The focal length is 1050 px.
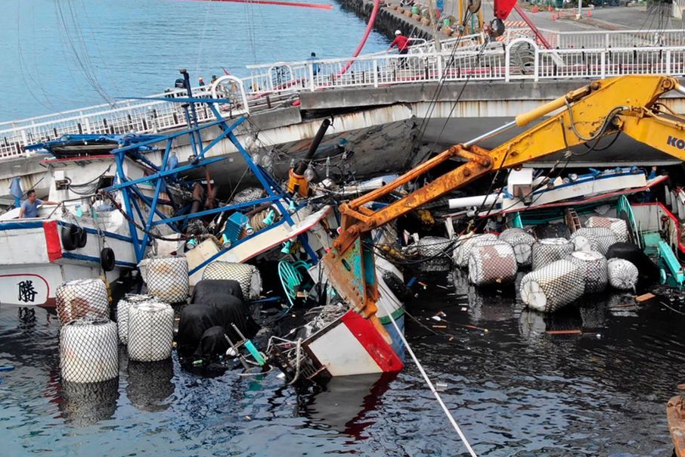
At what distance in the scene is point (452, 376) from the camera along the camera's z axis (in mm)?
21058

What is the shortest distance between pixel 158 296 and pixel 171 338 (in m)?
2.76

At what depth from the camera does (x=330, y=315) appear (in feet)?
70.7

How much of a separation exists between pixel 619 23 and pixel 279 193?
3621cm

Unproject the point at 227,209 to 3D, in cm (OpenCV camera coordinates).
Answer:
(-299, -48, 2731)

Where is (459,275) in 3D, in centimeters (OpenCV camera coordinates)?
(307, 124, 2769)

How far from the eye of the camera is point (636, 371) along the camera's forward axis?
69.2ft

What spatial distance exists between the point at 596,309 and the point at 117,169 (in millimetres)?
12636

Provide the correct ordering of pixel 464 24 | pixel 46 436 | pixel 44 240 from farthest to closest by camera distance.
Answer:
1. pixel 464 24
2. pixel 44 240
3. pixel 46 436

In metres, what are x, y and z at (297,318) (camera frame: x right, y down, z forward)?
(-1.05, 2.10, 24.69)

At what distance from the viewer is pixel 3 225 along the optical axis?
24.8 metres

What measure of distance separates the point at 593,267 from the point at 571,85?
7520 millimetres

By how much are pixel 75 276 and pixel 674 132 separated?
49.8 ft

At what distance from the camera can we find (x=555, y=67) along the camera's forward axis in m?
31.2

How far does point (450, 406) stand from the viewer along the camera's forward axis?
64.4 ft

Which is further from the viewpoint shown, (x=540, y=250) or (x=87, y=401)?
(x=540, y=250)

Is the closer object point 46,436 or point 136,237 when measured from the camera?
point 46,436

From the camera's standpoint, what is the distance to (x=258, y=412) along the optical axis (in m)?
19.8

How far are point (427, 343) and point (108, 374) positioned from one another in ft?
22.3

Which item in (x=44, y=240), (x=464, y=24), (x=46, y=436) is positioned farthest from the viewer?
(x=464, y=24)

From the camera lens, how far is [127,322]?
22.5 m

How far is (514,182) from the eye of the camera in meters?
28.9

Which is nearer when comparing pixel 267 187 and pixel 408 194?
pixel 408 194
